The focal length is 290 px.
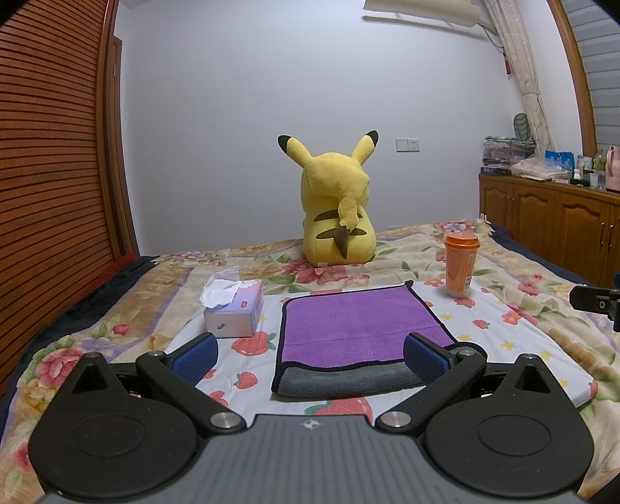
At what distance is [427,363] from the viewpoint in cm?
11.0

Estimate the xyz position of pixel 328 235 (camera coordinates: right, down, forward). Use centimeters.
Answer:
(4.6, -9.8, 84.7)

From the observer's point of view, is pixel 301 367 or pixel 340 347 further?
pixel 340 347

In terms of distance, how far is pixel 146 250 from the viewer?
183.9cm

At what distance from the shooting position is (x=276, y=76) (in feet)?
5.013

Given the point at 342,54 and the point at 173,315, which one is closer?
the point at 173,315

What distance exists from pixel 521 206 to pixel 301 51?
66.74 inches

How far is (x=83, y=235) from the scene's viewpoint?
25.96 inches

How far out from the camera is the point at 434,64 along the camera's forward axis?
152.7 cm

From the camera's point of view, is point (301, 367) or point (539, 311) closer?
point (301, 367)

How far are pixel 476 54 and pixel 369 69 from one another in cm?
93.5

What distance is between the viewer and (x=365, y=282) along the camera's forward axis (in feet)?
2.454

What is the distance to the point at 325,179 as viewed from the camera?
2.620ft

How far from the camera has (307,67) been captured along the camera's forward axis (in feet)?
4.987

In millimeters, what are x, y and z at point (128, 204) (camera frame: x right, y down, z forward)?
(-1291, -452, 1687)

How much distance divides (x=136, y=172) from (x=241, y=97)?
88.1 cm

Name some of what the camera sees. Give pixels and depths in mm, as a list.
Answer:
- purple towel (356, 321): 522 mm
- yellow plush toy (337, 217): 852 mm
- orange lidded cup (459, 267): 558 mm
- tissue box (232, 310): 490 mm

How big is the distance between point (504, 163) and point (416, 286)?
1548 mm
